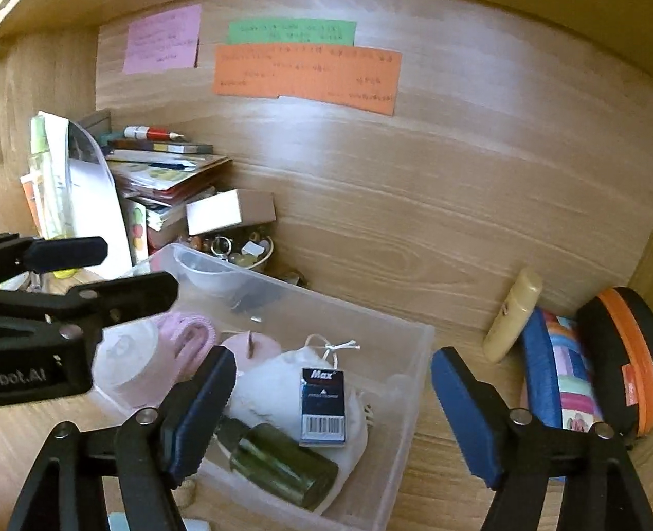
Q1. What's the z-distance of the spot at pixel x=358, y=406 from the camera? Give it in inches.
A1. approx. 7.3in

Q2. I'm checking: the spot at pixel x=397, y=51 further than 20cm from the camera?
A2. yes

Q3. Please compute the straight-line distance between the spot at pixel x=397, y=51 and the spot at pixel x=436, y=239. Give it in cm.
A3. approx. 19.0cm

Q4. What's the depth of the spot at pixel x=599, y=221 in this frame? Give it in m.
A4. approx. 0.233m

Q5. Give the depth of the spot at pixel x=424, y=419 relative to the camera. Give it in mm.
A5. approx. 239mm

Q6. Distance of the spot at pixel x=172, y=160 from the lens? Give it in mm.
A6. approx. 293mm

